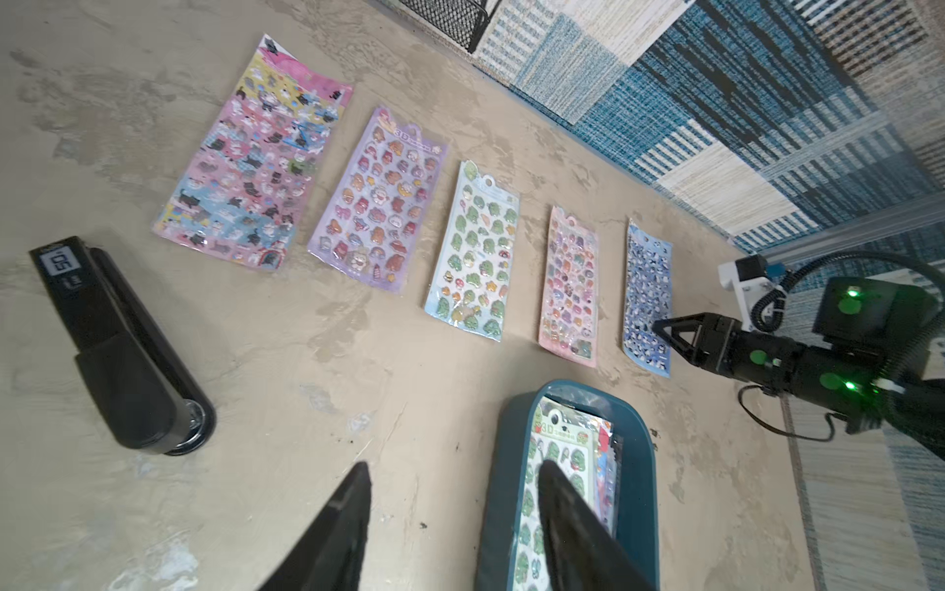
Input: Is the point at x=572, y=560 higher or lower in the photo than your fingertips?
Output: lower
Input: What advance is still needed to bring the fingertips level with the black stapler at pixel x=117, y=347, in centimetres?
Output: 9.1 cm
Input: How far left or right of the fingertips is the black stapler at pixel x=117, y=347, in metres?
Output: left 0.193 m
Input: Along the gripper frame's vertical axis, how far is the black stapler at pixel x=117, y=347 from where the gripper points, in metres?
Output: down 0.026 m
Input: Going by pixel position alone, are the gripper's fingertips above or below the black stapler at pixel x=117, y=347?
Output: below
